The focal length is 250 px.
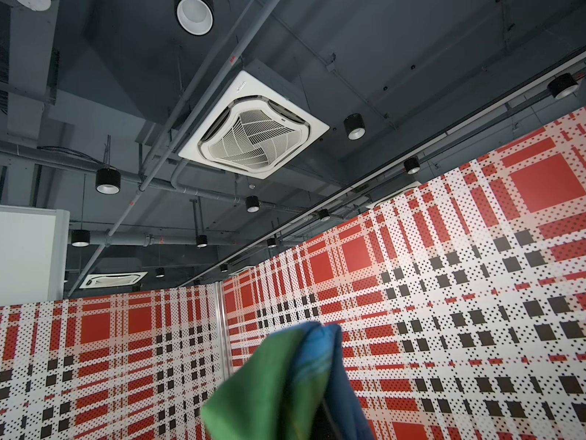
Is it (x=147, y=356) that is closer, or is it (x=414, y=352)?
(x=414, y=352)

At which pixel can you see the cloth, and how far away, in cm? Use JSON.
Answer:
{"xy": [278, 381], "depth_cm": 7.3}

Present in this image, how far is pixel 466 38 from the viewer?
257.0 cm

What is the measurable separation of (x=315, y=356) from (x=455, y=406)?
0.56 m

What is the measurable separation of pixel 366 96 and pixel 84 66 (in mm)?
2743

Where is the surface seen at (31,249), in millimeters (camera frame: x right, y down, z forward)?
(-756, 78, 710)

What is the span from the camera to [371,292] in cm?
58.4

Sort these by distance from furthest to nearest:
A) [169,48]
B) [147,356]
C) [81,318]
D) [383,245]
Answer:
[169,48] → [147,356] → [81,318] → [383,245]

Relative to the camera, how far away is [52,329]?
0.66 meters

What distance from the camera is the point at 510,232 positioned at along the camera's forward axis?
0.42m

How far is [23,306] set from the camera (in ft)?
2.08

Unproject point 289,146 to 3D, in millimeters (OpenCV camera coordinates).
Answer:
(-32, -620, 2196)

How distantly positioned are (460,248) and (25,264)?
3.601 feet

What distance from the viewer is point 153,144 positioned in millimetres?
2152

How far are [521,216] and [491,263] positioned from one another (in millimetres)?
88

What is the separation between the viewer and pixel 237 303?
944mm

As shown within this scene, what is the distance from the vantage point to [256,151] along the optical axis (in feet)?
7.14

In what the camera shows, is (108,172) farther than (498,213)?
Yes
